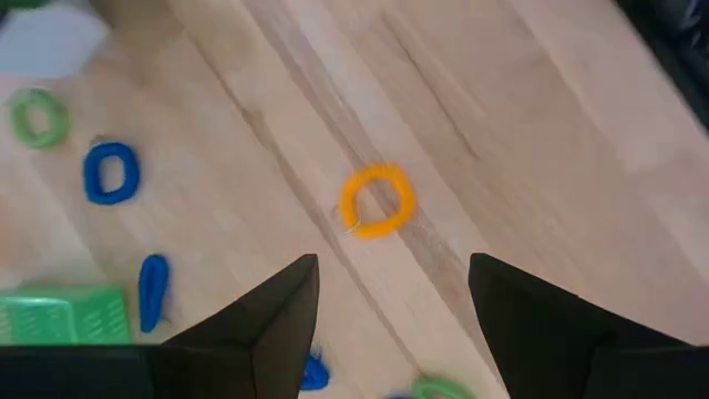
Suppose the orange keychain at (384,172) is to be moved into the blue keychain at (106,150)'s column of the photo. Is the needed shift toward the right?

no

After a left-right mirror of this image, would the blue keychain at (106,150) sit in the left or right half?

right

